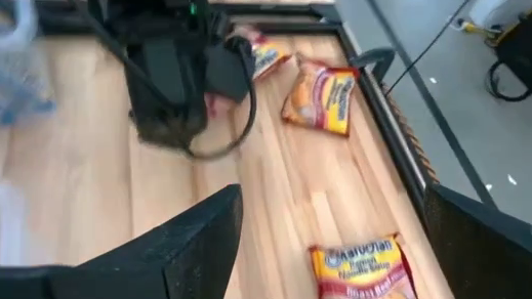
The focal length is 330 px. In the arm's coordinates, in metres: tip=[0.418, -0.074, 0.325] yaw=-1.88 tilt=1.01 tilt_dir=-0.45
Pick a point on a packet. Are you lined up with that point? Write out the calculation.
Packet: at (366, 294)
Where the gripper would land, going straight down: below the picture
Error right in the picture ≈ 0.134 m
Error up in the picture ≈ 0.037 m
Picture right, in the arm's axes = (cos(yaw), sin(yaw)) = (cos(-1.88), sin(-1.88)) = (-0.304, -0.953)
Picture up, in the arm's axes = (-sin(yaw), cos(yaw)) = (0.953, -0.304)
Move = error right × picture right + error up × picture up = 0.134 × (-0.304, -0.953) + 0.037 × (0.953, -0.304) = (-0.005, -0.139) m
Goal = tip + move = (0.418, -0.074) + (-0.005, -0.139) = (0.413, -0.213) m
Distance to move = √((-0.005)² + (-0.139)²) = 0.139 m
Lined up (within 0.02 m)? 0.139 ≥ 0.02, so no
